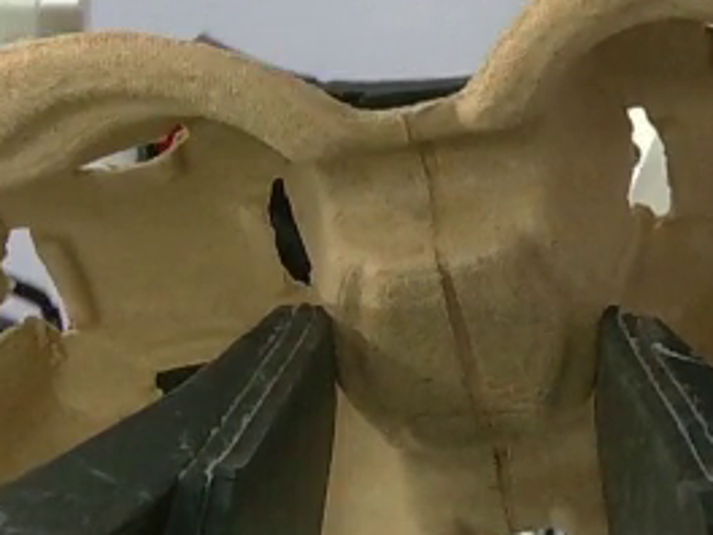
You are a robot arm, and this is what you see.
the surface at <225, 414> camera range	4.1 inches
the surface at <398, 25> distance from lens	31.0 inches
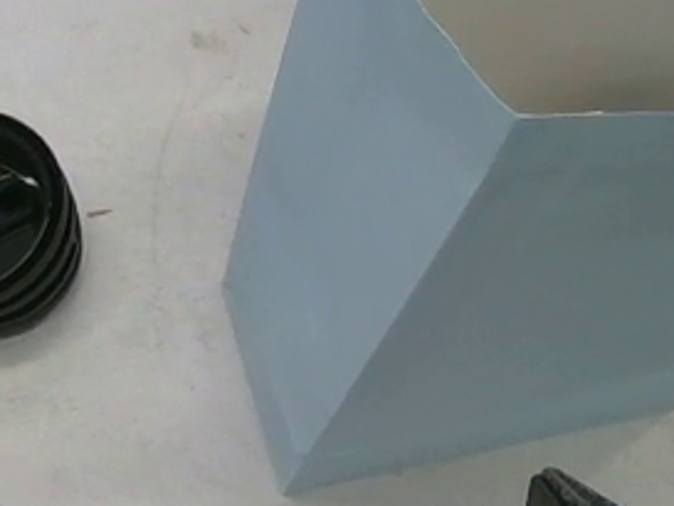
the surface at <132, 136> camera range	20.0 inches
the surface at <499, 457> distance from lens	17.9 inches
